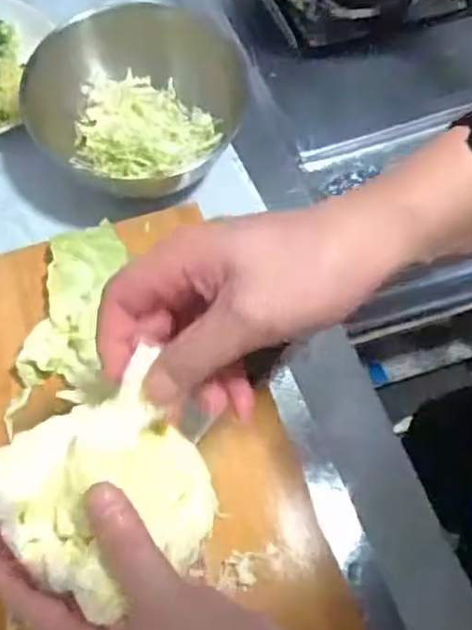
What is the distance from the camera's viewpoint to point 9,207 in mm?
584

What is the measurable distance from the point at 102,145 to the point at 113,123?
3.0 centimetres

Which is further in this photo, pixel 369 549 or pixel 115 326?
pixel 369 549

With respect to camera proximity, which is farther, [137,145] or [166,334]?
[137,145]

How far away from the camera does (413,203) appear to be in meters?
0.295

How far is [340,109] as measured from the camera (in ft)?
2.115

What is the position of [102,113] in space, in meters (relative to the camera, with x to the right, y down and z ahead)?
(-0.120, -0.182, 0.598)

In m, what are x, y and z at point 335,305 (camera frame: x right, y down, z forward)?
(0.042, -0.004, 0.291)

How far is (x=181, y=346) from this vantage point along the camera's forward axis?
0.296 meters

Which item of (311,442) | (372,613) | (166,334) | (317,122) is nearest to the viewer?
(166,334)

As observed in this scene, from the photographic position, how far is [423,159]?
304mm

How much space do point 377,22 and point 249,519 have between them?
51.0 centimetres

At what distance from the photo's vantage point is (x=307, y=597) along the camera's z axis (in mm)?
452

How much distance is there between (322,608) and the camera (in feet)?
1.476

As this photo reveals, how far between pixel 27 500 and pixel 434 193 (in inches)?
8.69

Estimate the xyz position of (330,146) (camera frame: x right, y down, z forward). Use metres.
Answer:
(0.085, -0.154, 0.623)

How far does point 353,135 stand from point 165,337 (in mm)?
389

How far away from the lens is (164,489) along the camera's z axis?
319mm

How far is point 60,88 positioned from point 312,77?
23.8 centimetres

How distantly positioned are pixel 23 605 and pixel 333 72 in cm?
54.3

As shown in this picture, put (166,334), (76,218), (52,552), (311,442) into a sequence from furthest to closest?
(76,218) > (311,442) > (166,334) > (52,552)

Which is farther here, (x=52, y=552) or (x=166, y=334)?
(x=166, y=334)

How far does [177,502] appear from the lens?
320mm
